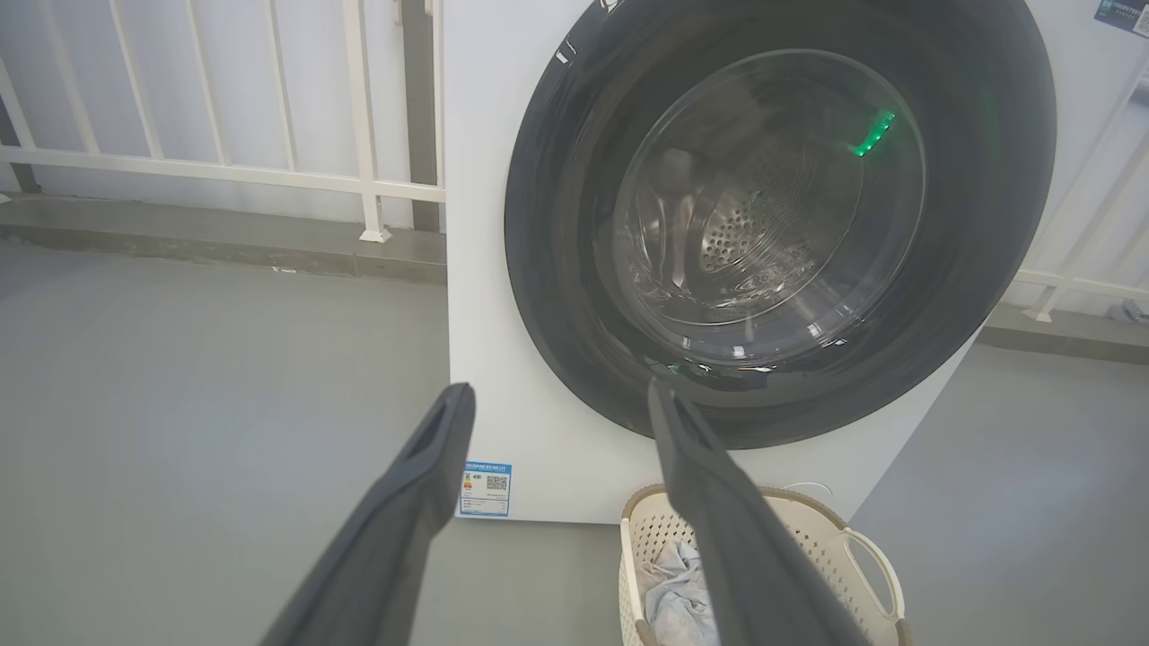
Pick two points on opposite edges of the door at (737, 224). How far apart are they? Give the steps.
Actual size ≈ 45.7 cm
Edge pixels: (505, 224), (1037, 224)
Size in pixels = 1037 - 505 = 532 px
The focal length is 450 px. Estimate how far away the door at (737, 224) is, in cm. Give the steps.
Depth = focal length * actual size / size in pixels = 450 * 45.7 / 532 = 38.7 cm
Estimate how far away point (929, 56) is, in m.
0.315
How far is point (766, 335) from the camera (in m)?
0.494
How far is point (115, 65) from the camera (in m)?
0.922
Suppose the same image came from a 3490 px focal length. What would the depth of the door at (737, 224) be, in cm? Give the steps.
Depth = focal length * actual size / size in pixels = 3490 * 45.7 / 532 = 299.8 cm
